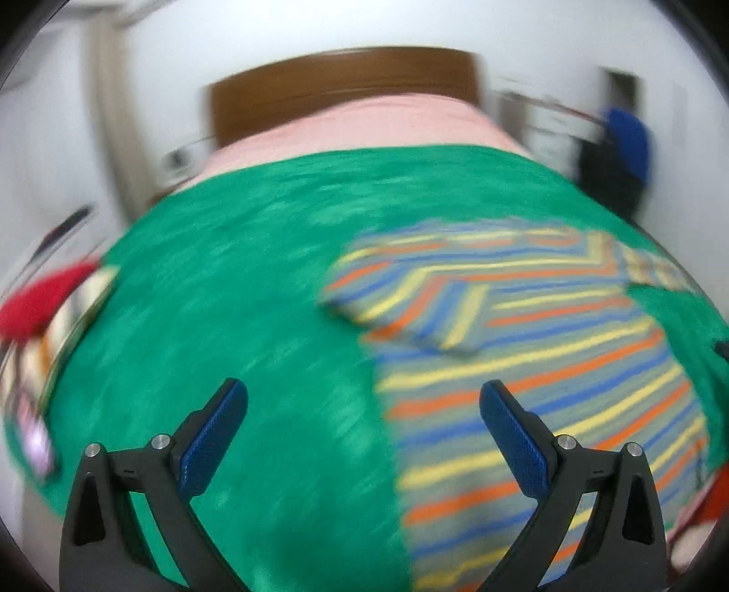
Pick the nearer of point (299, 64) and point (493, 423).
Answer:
Point (493, 423).
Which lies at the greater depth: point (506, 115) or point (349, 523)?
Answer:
Point (506, 115).
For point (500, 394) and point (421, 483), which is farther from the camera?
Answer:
Point (421, 483).
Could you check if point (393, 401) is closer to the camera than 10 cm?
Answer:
No.
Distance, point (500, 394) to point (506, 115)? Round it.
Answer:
208 cm.
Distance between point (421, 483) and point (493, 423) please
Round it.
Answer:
13 cm.
